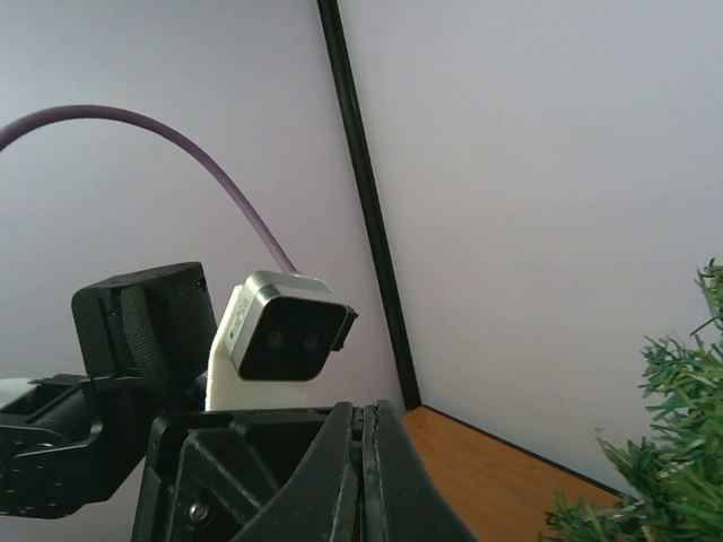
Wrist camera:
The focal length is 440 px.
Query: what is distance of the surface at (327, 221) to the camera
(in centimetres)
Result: Roughly 88.0 cm from the viewpoint.
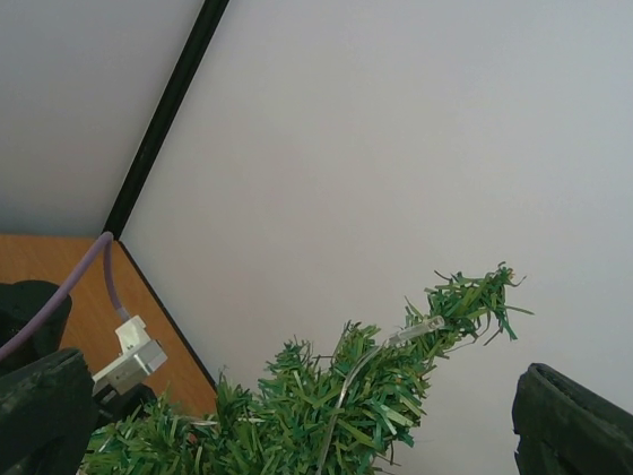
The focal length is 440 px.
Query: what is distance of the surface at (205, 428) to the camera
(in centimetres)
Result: Roughly 28.4 cm from the viewpoint.
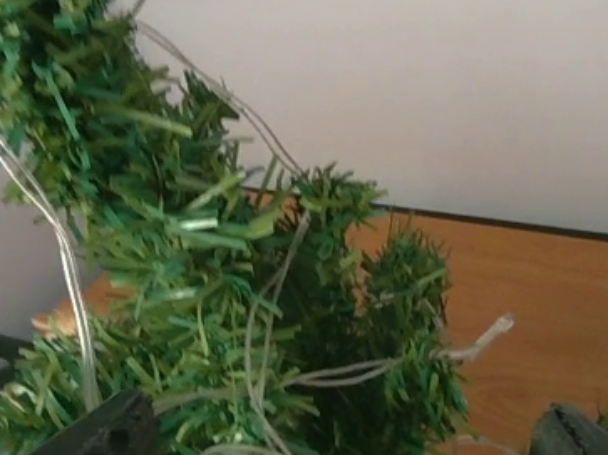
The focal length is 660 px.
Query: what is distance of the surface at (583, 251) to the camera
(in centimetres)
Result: Roughly 60.6 cm from the viewpoint.
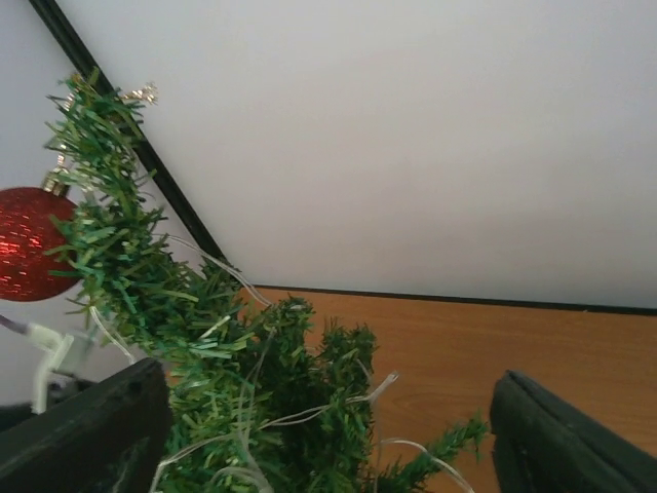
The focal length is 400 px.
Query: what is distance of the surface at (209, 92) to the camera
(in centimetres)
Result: Roughly 67.2 cm from the viewpoint.
